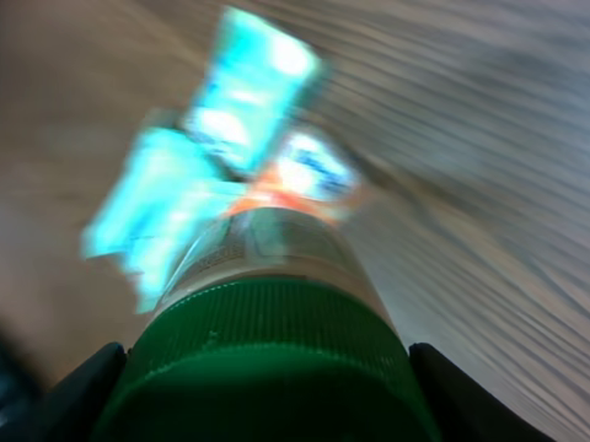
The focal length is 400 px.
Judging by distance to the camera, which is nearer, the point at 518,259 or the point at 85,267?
the point at 518,259

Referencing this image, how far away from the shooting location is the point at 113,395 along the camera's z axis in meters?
0.07

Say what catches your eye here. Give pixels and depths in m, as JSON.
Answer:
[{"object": "green-capped bottle", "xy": [273, 322], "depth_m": 0.065}]

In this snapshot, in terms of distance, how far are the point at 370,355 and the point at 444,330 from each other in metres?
0.17

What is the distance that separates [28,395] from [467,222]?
1.404 ft

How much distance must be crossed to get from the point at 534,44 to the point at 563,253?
0.09 metres

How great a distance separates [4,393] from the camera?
1.276 ft

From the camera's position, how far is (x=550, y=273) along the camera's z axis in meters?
0.19

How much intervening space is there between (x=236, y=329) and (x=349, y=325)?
20mm

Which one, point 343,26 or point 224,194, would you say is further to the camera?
point 224,194

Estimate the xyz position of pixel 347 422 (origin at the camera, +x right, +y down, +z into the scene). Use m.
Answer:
(0.008, 0.032, 0.064)

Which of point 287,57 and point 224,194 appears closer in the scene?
point 287,57

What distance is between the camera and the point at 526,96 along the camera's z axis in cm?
17.9

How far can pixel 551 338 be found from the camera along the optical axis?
193 mm

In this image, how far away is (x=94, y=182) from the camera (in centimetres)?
31.0

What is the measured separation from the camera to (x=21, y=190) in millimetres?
355

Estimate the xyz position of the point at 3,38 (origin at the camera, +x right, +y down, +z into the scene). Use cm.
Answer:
(-25.1, -15.7, 32.8)

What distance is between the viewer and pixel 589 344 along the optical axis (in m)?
0.19
